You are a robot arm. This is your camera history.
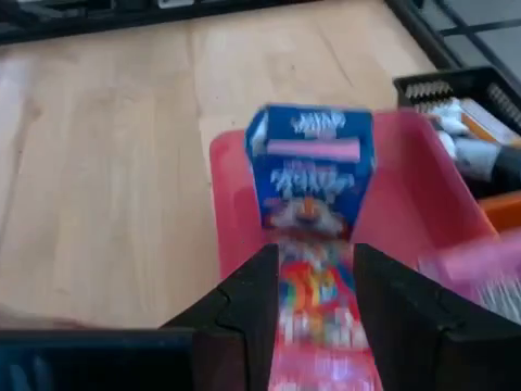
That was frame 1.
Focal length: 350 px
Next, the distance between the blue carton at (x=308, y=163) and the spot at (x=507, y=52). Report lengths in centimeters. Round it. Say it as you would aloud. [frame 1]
Two hundred thirteen centimetres
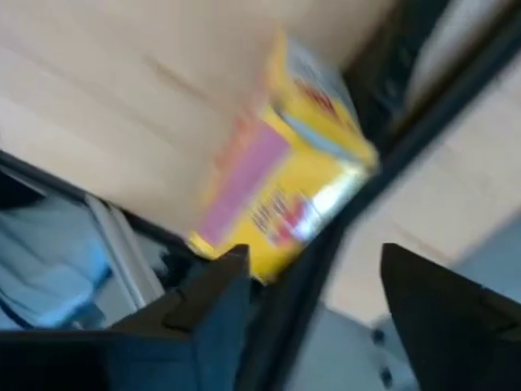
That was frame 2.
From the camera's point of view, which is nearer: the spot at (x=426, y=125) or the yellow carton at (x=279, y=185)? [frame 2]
The yellow carton at (x=279, y=185)
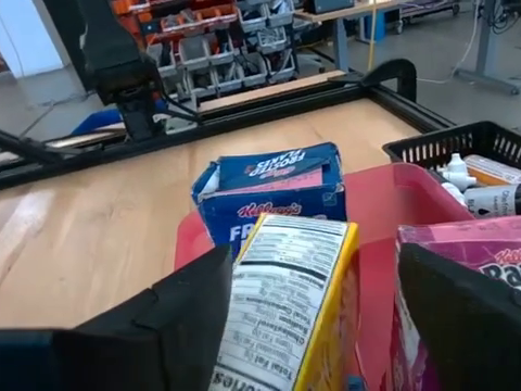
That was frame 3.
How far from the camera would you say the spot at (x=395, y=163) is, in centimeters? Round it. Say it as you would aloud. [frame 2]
Twenty-three centimetres
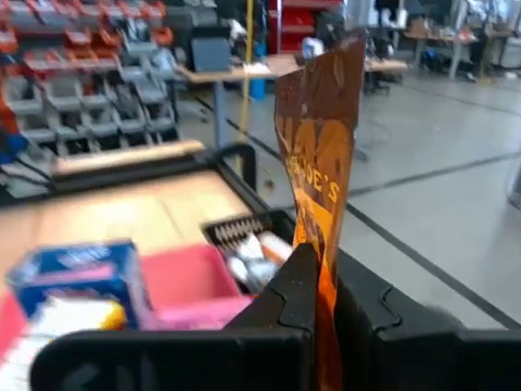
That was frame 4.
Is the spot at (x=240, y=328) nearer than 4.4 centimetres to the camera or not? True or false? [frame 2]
False
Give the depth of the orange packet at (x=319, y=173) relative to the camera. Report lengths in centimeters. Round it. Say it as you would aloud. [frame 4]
Nine centimetres
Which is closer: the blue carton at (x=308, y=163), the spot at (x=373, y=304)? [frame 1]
The spot at (x=373, y=304)
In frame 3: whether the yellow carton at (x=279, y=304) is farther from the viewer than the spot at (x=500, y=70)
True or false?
False
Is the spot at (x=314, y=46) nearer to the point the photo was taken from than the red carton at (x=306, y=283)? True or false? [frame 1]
False
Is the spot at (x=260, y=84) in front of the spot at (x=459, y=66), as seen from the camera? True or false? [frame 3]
True
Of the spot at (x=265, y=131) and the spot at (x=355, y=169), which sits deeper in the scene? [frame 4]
The spot at (x=265, y=131)
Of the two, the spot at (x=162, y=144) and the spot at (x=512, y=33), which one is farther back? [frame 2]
The spot at (x=162, y=144)
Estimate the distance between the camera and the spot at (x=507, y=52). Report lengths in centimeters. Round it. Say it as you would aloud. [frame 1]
One hundred seventy-six centimetres
